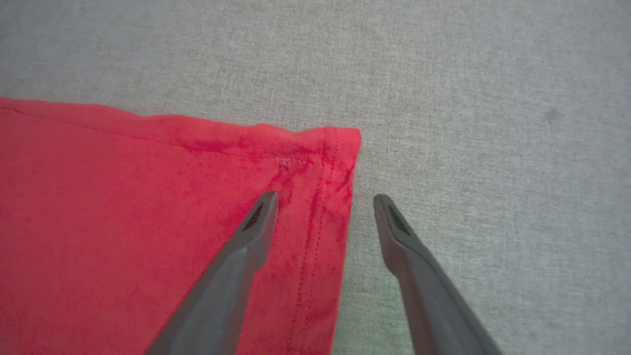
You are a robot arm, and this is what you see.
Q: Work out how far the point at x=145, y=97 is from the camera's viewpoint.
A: 5.0 inches.
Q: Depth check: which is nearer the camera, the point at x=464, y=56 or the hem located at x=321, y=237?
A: The hem located at x=321, y=237.
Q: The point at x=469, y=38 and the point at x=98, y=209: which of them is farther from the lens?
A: The point at x=469, y=38.
